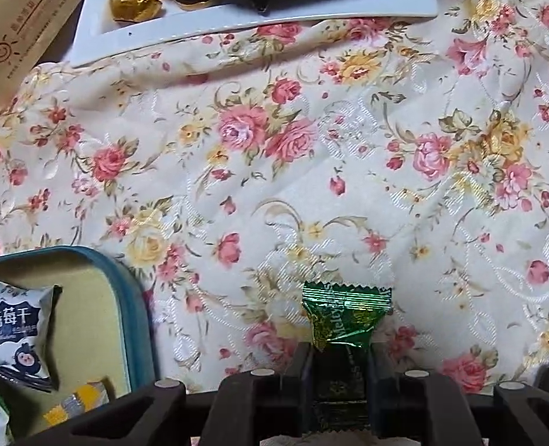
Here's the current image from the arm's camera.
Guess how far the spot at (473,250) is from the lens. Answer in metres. 0.202 metres
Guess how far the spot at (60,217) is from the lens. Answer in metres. 0.241 metres
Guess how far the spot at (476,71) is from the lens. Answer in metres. 0.219 metres
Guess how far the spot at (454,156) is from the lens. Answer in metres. 0.210 metres
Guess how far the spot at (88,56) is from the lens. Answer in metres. 0.245 metres
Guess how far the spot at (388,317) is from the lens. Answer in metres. 0.202 metres
